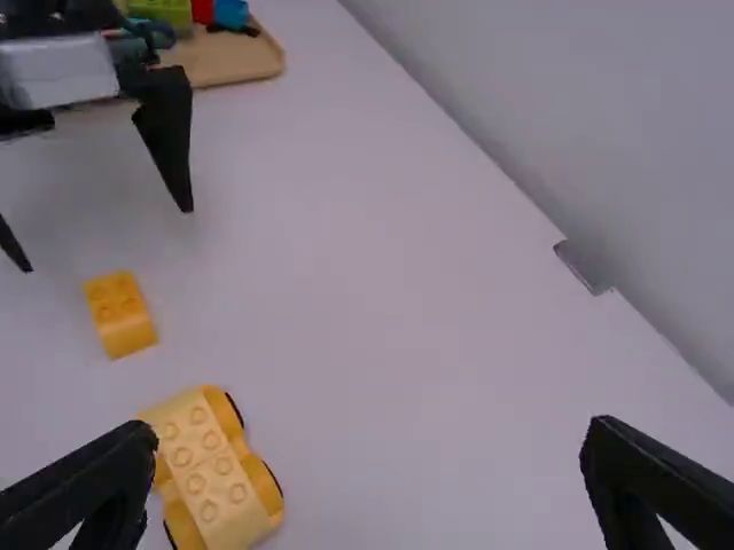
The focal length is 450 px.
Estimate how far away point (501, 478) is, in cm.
31.1
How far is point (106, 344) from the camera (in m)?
0.286
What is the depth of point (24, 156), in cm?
36.6
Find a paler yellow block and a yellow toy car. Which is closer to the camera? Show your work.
Paler yellow block: pixel (123, 323), depth ~ 29.0 cm
Yellow toy car: pixel (223, 495), depth ~ 23.4 cm
Compare the depths: 23.4 < 29.0
Answer: yellow toy car
